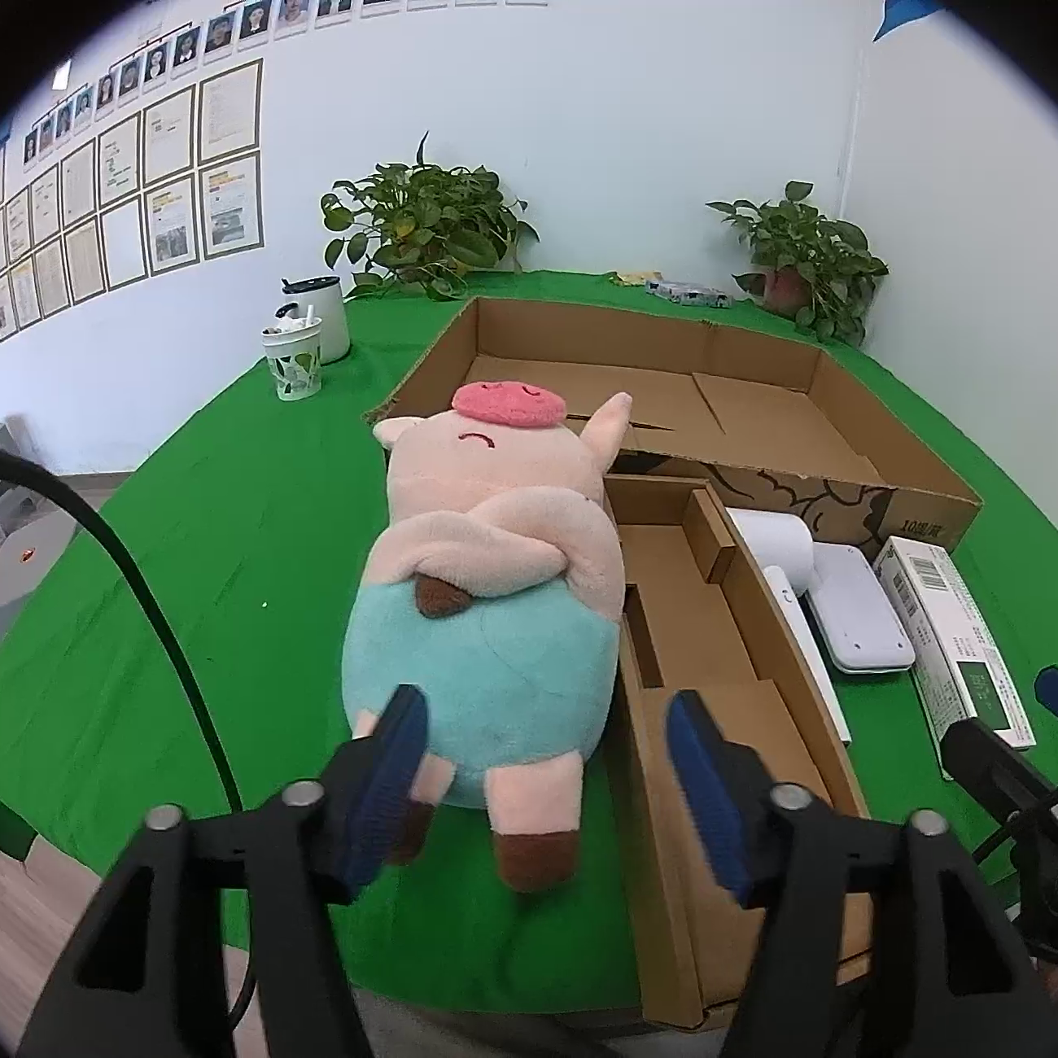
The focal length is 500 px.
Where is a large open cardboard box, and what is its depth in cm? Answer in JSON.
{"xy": [704, 407], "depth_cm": 46.1}
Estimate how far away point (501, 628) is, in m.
0.135
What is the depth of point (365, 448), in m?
0.372
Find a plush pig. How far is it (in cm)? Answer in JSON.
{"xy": [490, 585], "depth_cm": 13.7}
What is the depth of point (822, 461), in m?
0.403
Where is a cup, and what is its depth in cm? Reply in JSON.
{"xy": [298, 358], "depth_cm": 41.7}
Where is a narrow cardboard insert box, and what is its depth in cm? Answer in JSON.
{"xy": [712, 650], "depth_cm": 20.9}
